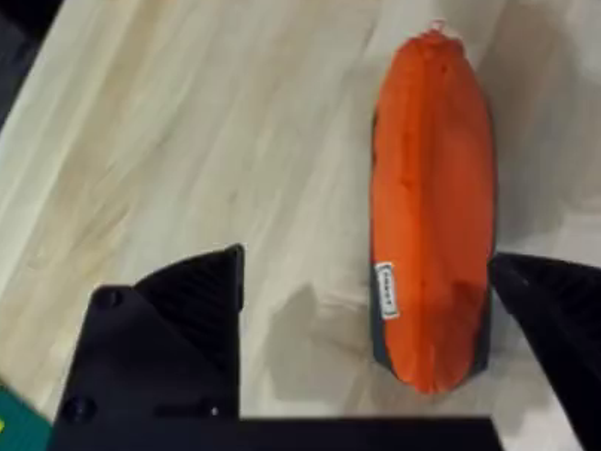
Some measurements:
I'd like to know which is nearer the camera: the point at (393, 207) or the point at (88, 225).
The point at (393, 207)
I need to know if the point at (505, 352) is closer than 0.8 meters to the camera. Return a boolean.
True
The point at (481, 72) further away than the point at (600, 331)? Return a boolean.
True
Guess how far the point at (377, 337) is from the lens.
About 0.390 meters
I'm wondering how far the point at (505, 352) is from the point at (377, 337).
About 0.088 meters
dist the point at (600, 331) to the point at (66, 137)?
About 0.472 meters
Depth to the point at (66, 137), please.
About 0.503 meters
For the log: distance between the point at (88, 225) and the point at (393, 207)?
About 0.283 meters
